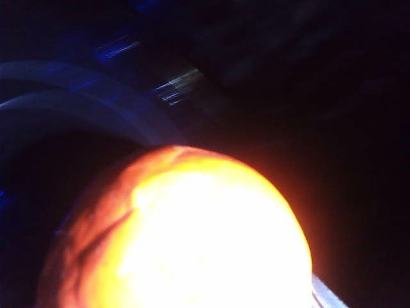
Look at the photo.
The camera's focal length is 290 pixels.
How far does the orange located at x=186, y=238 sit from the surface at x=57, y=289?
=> Roughly 4.2 cm.
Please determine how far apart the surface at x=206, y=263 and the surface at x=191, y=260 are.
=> Best guess: 0.5 cm.
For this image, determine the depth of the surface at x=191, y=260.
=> Close to 8.7 cm.
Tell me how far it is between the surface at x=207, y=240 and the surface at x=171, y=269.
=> About 1.4 cm, straight-line.
